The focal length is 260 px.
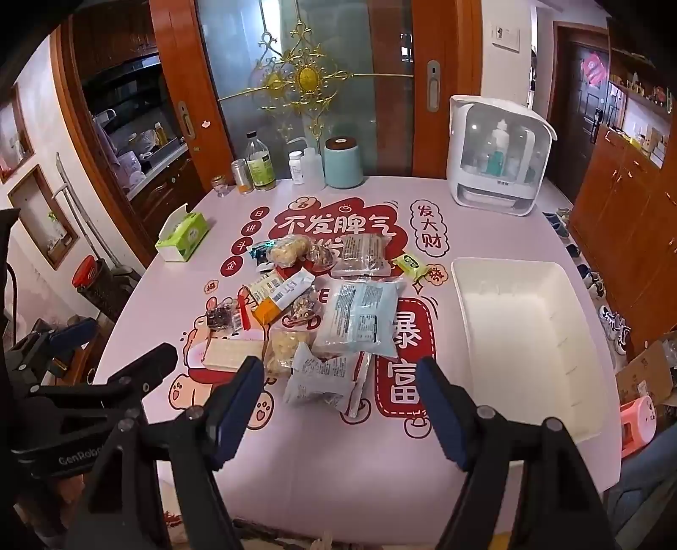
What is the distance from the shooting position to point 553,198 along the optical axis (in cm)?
184.9

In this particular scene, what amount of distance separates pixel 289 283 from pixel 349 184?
388 millimetres

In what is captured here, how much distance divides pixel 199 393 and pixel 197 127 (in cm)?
81.5

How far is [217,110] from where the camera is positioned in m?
0.591

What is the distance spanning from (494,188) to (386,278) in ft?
1.214

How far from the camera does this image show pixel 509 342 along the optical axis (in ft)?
1.173

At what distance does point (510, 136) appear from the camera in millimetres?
437

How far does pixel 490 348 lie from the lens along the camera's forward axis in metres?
0.357

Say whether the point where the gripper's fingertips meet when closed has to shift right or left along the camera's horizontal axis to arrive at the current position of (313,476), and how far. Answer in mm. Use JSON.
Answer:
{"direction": "left", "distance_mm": 34}

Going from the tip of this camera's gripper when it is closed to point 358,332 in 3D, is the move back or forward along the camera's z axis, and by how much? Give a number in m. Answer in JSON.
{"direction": "forward", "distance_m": 0.247}

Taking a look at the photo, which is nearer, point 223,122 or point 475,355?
point 475,355

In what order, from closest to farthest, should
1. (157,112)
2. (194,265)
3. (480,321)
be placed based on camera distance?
1. (480,321)
2. (194,265)
3. (157,112)

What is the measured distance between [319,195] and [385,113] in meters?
0.320

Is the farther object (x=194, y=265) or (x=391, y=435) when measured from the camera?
(x=194, y=265)

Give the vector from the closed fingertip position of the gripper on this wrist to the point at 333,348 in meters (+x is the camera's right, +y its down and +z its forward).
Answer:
(-0.009, 0.048, 0.246)

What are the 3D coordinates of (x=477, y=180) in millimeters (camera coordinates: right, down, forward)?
(329, -263, 510)

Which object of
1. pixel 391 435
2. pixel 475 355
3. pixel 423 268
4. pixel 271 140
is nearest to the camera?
pixel 391 435

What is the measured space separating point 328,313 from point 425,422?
22.2 cm

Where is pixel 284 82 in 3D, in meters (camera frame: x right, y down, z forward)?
(-0.155, -0.590, 0.543)

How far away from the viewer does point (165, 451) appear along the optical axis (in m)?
0.065

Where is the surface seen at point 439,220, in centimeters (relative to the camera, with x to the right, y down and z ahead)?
(23.8, -16.8, 56.8)

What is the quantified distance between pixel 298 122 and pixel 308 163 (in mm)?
167

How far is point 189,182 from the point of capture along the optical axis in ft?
4.923

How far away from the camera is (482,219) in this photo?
56.2cm

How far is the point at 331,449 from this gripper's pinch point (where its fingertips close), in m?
0.242

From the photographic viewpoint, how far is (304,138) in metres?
0.689

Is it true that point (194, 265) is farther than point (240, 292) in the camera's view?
Yes
